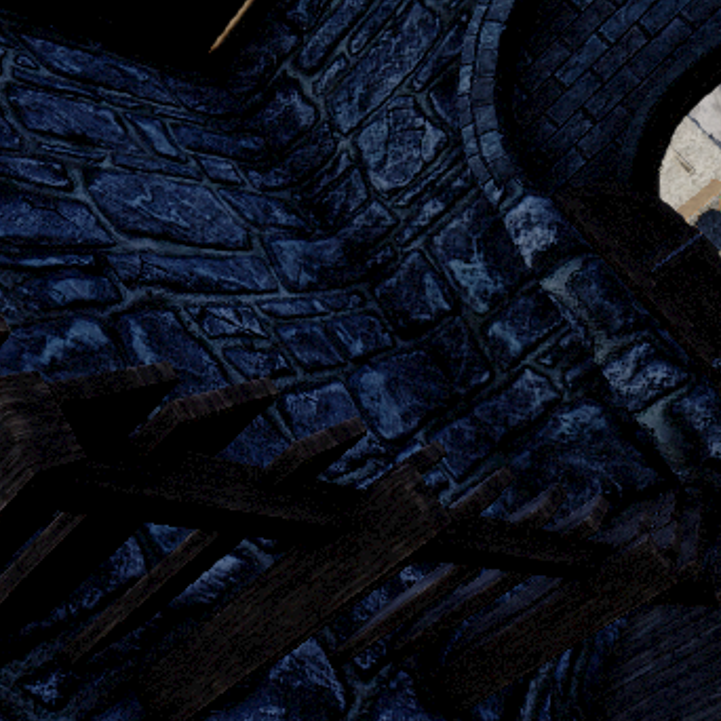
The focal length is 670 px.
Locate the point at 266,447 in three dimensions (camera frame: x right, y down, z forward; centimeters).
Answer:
(-48, 42, 365)

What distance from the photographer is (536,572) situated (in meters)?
2.70

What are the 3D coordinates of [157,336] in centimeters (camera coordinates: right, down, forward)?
(-105, -16, 359)

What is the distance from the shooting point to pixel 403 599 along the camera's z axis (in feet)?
9.74

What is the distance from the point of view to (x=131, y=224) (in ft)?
13.2

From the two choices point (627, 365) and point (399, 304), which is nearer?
point (627, 365)

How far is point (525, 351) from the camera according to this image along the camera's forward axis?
523cm

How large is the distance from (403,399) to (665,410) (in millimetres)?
1807

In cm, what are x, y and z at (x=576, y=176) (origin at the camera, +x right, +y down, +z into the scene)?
(175, -151, 521)

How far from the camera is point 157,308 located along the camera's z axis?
3.72 m

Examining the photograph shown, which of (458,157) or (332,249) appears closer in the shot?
(458,157)

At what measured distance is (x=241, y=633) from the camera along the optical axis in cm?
220

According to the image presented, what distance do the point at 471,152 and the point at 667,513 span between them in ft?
9.51

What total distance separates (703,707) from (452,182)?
3760mm

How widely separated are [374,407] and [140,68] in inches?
135

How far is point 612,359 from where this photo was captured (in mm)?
4673

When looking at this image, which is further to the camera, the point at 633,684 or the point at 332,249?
the point at 332,249

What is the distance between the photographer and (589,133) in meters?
5.11

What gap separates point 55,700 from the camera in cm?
228

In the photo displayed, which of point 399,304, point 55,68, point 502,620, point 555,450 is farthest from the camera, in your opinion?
point 399,304

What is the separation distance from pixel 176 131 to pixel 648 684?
4854 mm

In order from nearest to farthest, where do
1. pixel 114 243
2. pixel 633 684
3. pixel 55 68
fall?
1. pixel 114 243
2. pixel 633 684
3. pixel 55 68

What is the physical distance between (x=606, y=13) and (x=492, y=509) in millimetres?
3889
